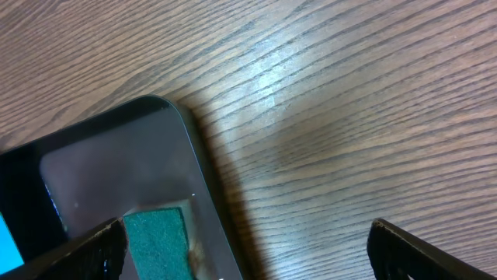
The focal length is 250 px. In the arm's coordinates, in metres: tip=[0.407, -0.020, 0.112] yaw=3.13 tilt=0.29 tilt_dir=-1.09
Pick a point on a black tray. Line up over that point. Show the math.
Black tray: at (116, 162)
Where the gripper would land: (266, 156)
Offset right in the image ~ -0.138 m
Offset up in the image ~ -0.013 m
Image right, in the arm's axes = (cos(yaw), sin(yaw)) = (cos(3.13), sin(3.13)) = (-1.000, 0.012)
Image up, in the arm's axes = (-sin(yaw), cos(yaw)) = (-0.012, -1.000)
Move = offset right * image right + offset up * image up = -0.138 * (-1.000, 0.012) + (-0.013) * (-0.012, -1.000) = (0.138, 0.011) m
Goal = tip + move = (0.407, -0.020) + (0.138, 0.011) = (0.545, -0.009) m
Distance to move = sqrt(0.138**2 + 0.011**2) = 0.138 m
Lined up already (within 0.02 m)? 0.138 >= 0.02, so no
